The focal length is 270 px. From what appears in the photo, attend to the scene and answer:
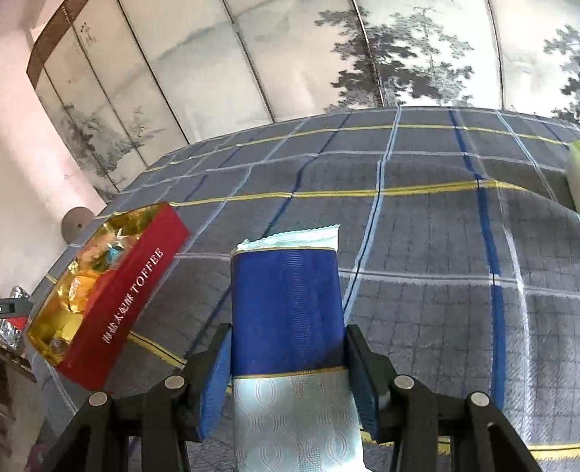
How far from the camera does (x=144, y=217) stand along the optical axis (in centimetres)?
34.2

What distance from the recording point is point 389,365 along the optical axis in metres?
0.079

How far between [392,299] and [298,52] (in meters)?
1.025

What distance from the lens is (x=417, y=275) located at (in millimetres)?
179

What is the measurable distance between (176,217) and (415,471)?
0.336m

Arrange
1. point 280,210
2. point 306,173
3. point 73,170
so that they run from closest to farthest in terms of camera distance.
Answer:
point 280,210 < point 306,173 < point 73,170

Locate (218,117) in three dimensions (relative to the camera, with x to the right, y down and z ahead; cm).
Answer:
(-34.2, -58.3, 119.3)

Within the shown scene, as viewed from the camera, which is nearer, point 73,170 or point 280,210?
point 280,210

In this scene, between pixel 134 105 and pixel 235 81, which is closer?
pixel 235 81

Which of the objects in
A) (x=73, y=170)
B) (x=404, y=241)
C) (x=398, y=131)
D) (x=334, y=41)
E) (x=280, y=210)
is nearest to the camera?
(x=404, y=241)

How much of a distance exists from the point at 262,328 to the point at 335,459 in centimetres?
6.3

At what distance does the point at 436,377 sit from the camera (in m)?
0.119

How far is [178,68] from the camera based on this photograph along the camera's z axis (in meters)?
1.032

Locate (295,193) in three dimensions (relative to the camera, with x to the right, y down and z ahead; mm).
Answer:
(6, -51, 320)

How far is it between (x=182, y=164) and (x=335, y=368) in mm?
647

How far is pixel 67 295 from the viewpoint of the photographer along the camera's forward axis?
0.290m

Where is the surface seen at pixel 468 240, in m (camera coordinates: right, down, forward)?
(0.144, 0.000, 0.183)

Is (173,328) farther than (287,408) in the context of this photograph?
Yes

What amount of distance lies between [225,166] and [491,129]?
478mm

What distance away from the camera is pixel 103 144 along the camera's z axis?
5.108 ft

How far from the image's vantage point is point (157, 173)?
0.669 meters

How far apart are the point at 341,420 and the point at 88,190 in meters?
3.530

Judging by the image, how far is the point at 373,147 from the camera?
0.362 meters
